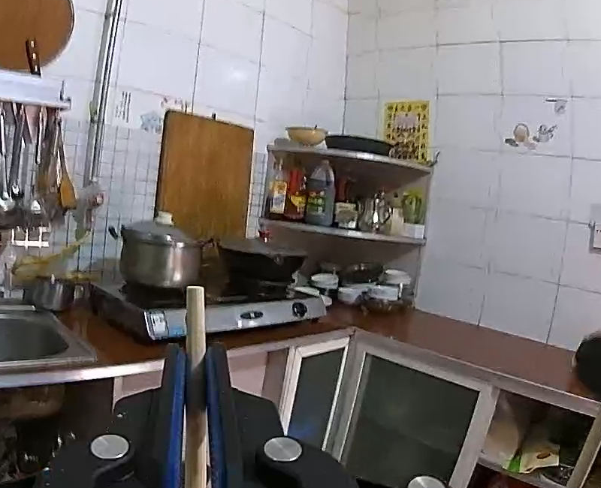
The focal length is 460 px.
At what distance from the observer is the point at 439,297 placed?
202.8cm

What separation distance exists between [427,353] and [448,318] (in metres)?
0.573

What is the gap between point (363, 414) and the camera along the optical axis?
5.294 ft

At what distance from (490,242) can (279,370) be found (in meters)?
1.075

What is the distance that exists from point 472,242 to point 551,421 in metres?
0.828

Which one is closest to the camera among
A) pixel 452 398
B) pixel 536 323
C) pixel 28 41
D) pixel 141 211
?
pixel 28 41

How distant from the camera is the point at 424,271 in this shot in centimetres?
208.3

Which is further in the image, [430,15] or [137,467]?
[430,15]

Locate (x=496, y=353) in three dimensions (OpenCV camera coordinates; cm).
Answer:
(70.0, 36.7, 148.9)

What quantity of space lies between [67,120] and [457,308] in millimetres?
1717

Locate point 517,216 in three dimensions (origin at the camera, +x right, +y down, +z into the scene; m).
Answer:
(0.924, -0.111, 1.801)

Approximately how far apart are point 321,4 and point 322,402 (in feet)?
6.149

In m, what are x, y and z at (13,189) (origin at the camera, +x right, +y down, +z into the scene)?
(-0.806, -0.160, 1.132)

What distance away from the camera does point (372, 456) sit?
1573 mm

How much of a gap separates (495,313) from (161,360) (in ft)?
4.684

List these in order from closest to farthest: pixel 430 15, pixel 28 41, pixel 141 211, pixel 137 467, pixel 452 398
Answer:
pixel 137 467, pixel 28 41, pixel 452 398, pixel 141 211, pixel 430 15

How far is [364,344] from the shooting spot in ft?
5.245

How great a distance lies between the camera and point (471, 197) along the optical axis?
1.941m

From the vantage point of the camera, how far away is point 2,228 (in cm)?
112.6

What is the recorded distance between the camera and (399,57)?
216.6 centimetres

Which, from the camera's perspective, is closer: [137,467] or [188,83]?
[137,467]

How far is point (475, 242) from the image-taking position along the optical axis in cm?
192.3

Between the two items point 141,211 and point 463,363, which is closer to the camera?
point 463,363
